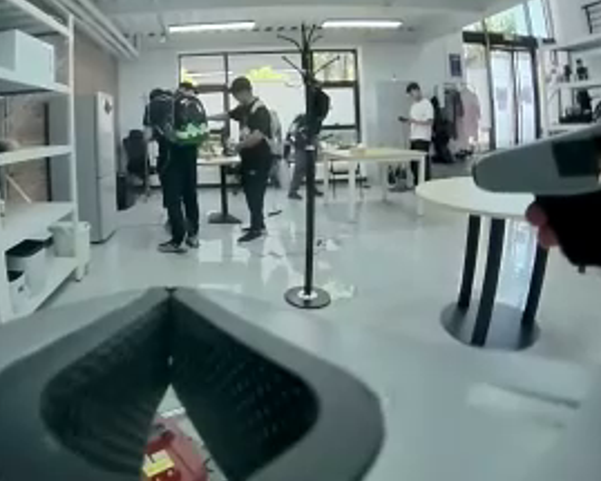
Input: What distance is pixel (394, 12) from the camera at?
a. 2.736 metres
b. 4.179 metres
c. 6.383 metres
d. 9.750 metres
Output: b. 4.179 metres
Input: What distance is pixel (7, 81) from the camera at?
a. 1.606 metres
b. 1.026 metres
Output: b. 1.026 metres
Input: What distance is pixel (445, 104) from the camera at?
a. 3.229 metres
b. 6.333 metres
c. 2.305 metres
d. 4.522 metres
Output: b. 6.333 metres
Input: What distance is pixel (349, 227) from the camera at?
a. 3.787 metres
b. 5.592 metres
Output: a. 3.787 metres
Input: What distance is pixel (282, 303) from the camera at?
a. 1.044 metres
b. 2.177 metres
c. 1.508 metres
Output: b. 2.177 metres
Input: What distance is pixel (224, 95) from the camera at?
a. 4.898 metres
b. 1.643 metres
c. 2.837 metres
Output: a. 4.898 metres
